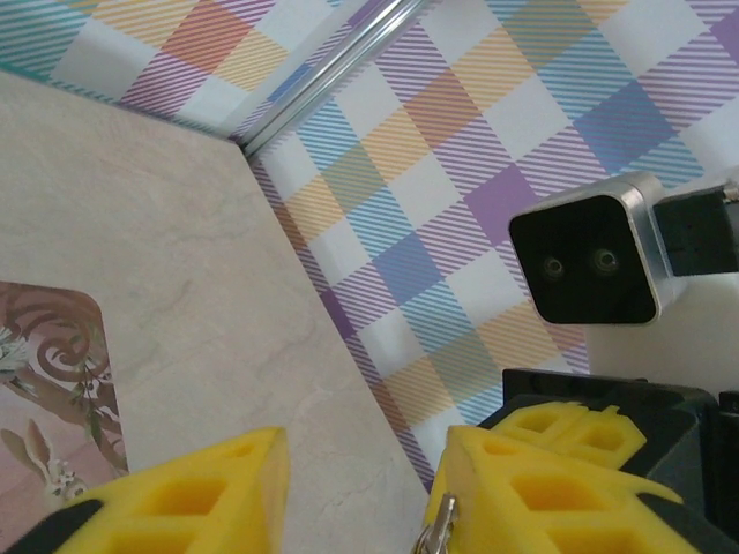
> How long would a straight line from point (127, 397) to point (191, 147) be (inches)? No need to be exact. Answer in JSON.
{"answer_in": 16}
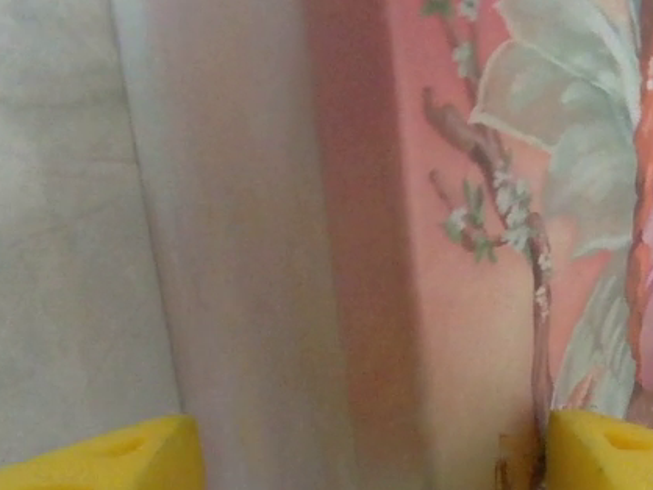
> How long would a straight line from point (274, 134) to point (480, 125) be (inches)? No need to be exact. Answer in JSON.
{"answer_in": 1}
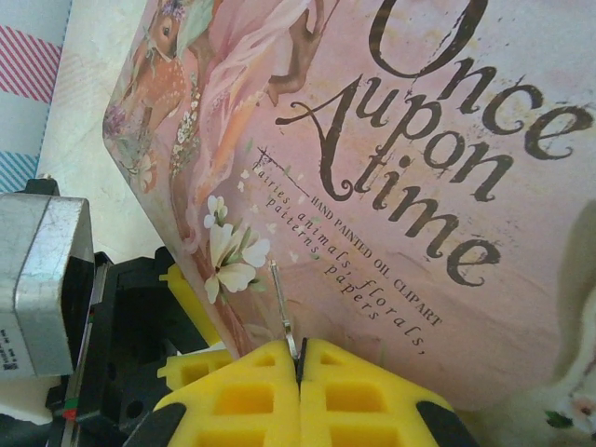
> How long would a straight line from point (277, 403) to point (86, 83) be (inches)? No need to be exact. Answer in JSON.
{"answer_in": 19}
